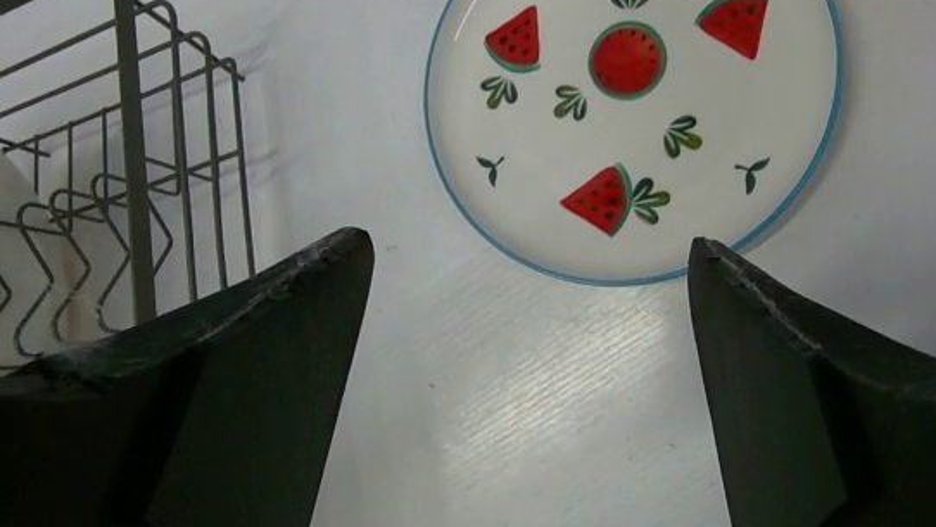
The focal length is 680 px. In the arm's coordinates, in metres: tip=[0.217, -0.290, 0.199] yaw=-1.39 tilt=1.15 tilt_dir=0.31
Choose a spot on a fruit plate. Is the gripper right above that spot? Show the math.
Fruit plate: at (634, 64)
Spot straight below the gripper: (650, 301)
Gap right in the picture ≈ -0.003 m
Gap up in the picture ≈ 0.114 m
Picture right, in the arm's axes = (cos(yaw), sin(yaw)) = (cos(-1.39), sin(-1.39)) = (0.180, -0.984)
Picture up, in the arm's axes = (-sin(yaw), cos(yaw)) = (0.984, 0.180)
Move = gap right × picture right + gap up × picture up = -0.003 × (0.180, -0.984) + 0.114 × (0.984, 0.180) = (0.112, 0.023) m
Target = tip + move = (0.217, -0.290) + (0.112, 0.023) = (0.329, -0.267) m
Distance to move = √(0.112² + 0.023²) = 0.114 m
Lined up (within 0.02 m)? 0.114 ≥ 0.02, so no
